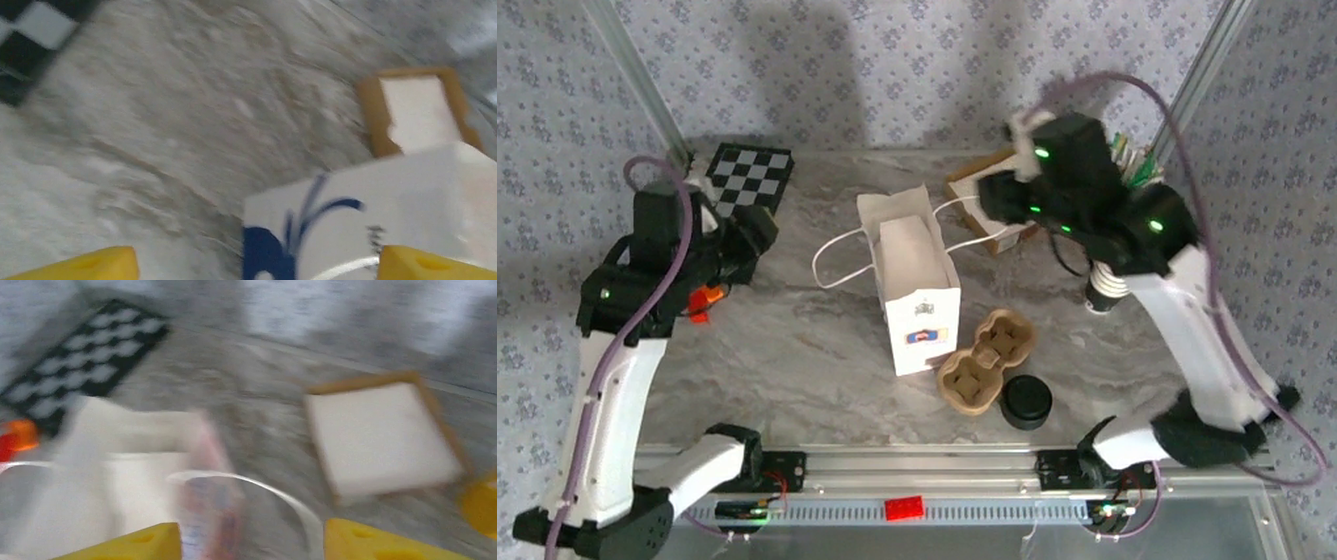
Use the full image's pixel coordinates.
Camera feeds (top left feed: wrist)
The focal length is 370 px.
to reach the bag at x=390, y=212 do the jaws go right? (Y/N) Y
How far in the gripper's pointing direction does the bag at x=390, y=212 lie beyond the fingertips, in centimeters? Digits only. 14.5
